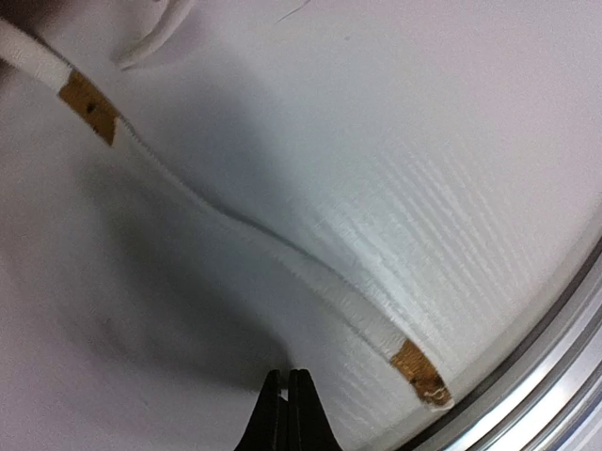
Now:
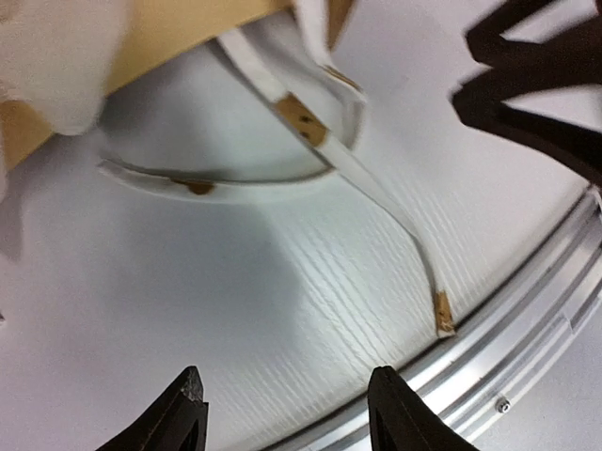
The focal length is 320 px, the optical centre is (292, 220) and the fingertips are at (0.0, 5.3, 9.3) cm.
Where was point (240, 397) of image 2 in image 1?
out of view
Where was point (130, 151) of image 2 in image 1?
out of view
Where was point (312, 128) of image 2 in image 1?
[97, 118]
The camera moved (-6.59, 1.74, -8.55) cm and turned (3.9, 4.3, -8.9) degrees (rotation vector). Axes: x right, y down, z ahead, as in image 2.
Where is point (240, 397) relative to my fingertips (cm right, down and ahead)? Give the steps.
Match in image 1: out of view, so can't triangulate
Estimated depth: about 16.6 cm
Right of the camera: about -3.0 cm
Down from the camera: about 10.4 cm
From the fingertips = (right, down, depth) - fingertips = (-3.0, 10.4, 16.6) - (0.0, 5.3, 9.3) = (-3.0, 5.1, 7.3) cm
Would the fingertips close on that exact spot? no
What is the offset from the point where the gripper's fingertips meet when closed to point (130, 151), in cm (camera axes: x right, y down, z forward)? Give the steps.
Match in image 1: out of view, so can't triangulate
Estimated depth: about 16.0 cm
Right of the camera: about -9.0 cm
Down from the camera: about -3.9 cm
From the fingertips = (right, down, depth) - fingertips = (-9.0, -3.9, 16.0) - (0.0, 5.3, 9.3) = (-9.0, -9.2, 6.7) cm
Would the fingertips close on that exact spot? no
